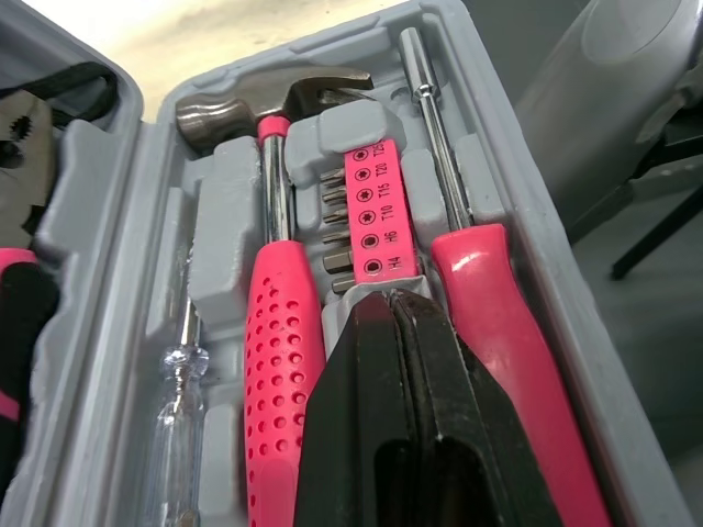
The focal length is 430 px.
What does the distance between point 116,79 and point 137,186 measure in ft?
0.191

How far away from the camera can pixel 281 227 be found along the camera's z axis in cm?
12.4

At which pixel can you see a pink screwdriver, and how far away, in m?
(505, 329), 0.094 m

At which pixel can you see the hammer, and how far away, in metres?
[275, 329], 0.105 metres

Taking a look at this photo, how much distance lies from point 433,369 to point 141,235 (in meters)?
0.104

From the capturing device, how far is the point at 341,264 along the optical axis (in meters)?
0.118

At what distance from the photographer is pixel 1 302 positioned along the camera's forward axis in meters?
0.119

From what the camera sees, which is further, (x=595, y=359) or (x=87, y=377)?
(x=87, y=377)

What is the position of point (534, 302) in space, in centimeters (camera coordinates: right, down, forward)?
(4.3, 0.9, 10.3)

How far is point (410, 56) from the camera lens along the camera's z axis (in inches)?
5.73

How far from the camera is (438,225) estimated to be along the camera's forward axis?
115 mm

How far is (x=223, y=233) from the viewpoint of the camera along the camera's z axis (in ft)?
0.416

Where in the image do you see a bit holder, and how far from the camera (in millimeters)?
(374, 209), 117 millimeters

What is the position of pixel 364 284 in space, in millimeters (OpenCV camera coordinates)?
(2, 5, 106)

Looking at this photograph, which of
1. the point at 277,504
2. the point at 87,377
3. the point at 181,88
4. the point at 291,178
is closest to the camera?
the point at 277,504

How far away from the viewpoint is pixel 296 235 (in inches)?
5.02

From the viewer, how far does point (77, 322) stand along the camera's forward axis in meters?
0.118

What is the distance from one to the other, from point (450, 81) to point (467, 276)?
70 millimetres

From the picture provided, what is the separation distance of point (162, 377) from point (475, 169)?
0.099m

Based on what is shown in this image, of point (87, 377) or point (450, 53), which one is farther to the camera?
point (450, 53)
